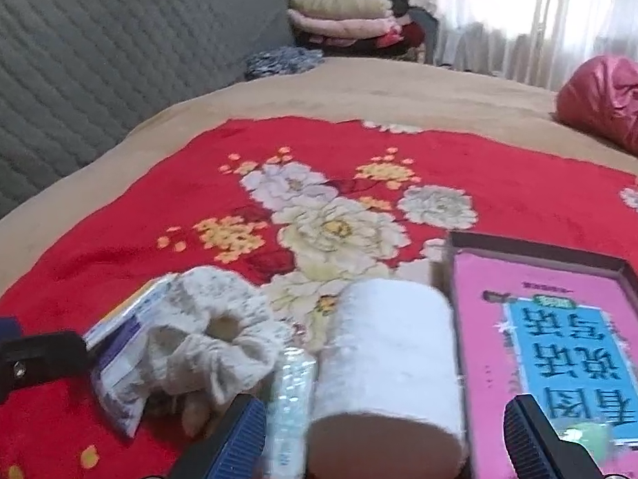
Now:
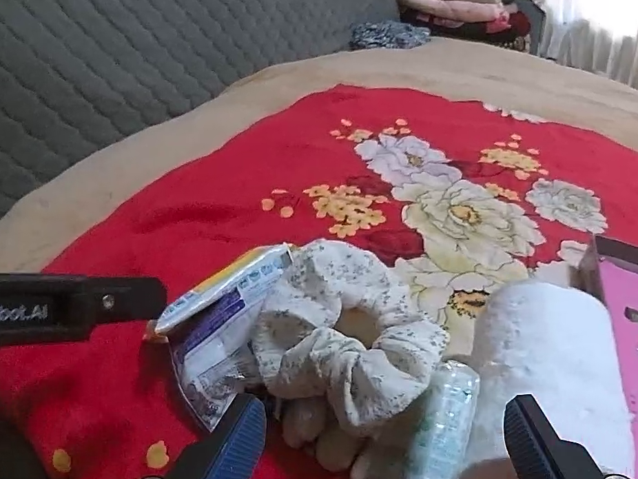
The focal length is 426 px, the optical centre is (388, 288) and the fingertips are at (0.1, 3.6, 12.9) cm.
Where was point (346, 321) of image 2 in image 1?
[216, 328]
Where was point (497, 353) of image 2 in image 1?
[333, 339]
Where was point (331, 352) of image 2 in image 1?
[200, 351]
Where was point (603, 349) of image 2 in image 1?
[433, 326]
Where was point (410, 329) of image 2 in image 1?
[259, 327]
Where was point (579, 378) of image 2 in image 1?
[398, 350]
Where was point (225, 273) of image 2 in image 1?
[127, 303]
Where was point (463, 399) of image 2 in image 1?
[300, 375]
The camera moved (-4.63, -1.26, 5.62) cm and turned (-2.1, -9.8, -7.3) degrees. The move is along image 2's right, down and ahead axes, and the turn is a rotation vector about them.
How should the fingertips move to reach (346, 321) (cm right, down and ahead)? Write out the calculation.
Same point in image 1: (216, 328)
Lens distortion: too large to triangulate
Depth by eye: about 22.3 cm
Right of the camera = (x - centre x) * depth / focal length = (346 - 388) * 22.3 / 426 = -2.2 cm
Down from the camera = (y - centre y) * depth / focal length = (321 - 288) * 22.3 / 426 = 1.7 cm
Offset = (right, down, depth) - fingertips = (-2.2, 1.7, 22.3) - (0.1, 3.6, 12.9) = (-2.3, -1.9, 9.4) cm
Between the fingers? no
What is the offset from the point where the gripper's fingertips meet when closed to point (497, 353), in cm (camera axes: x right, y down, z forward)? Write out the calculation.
Same point in image 1: (333, 339)
Lens distortion: small
Without the rotation = (333, 339) rotated by (2.1, 9.8, 7.3) degrees = (401, 320)
Disparity in x = 401 - 497 = -96 px
Pixels from centre = 401 - 388 = 13 px
Depth = (focal length * move right - pixels from centre * move ahead) / disparity = (426 * (-4.63) - 13 * 5.62) / (-96) = (-1972.38 - 73.06) / (-96) = -2045.44 / (-96) = 21.3 cm
Right of the camera: about 5.6 cm
Down from the camera: about 3.3 cm
Offset = (right, down, depth) - fingertips = (5.6, 3.3, 21.3) - (0.1, 3.6, 12.9) = (5.5, -0.3, 8.4) cm
Between the fingers? no
